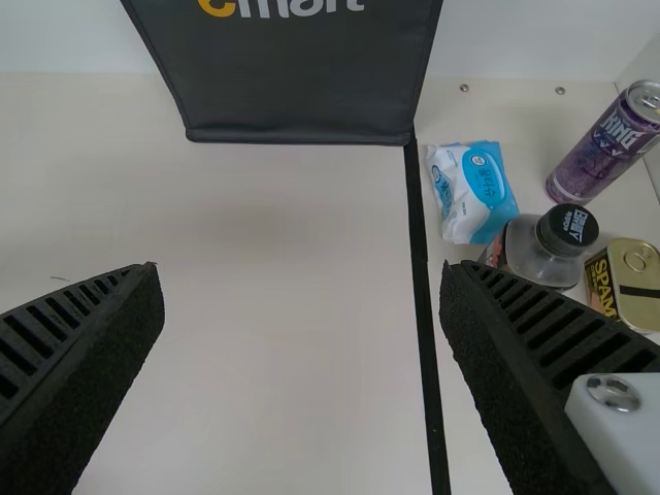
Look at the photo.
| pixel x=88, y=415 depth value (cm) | 7 |
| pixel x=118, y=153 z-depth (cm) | 53 |
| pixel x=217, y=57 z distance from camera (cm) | 43 |
